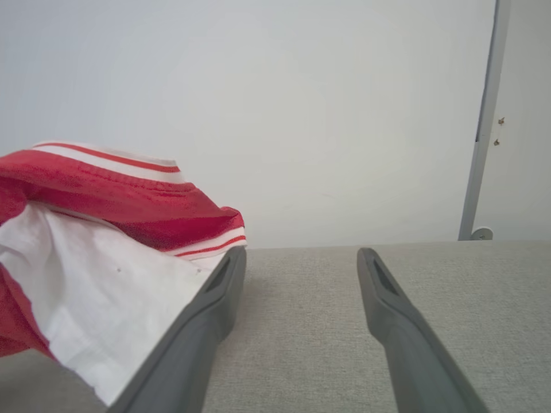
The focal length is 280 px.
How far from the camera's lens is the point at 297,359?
0.233 meters

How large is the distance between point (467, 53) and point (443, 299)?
376 mm

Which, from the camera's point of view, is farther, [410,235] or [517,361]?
[410,235]

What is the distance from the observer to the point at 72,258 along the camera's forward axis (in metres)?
0.168

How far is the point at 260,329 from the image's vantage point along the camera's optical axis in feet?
0.879

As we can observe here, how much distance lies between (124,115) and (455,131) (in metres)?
0.568

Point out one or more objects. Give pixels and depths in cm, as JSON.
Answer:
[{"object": "garment", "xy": [75, 195], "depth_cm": 17.5}, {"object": "bare worktop", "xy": [304, 320], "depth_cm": 26.9}]

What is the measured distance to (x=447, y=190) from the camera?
0.496m

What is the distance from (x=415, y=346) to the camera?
6.7 cm

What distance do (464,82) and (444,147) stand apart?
0.104 m

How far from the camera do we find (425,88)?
434mm

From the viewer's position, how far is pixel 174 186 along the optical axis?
184mm

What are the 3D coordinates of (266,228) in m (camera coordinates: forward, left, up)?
(0.576, 0.016, -0.044)

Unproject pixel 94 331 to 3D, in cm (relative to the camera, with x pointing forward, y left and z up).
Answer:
(16.4, 10.0, -7.0)

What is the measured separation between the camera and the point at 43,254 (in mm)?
161

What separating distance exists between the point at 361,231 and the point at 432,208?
138 mm

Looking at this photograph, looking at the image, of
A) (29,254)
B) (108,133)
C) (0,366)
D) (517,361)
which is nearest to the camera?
(29,254)

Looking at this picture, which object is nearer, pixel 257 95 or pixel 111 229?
pixel 111 229
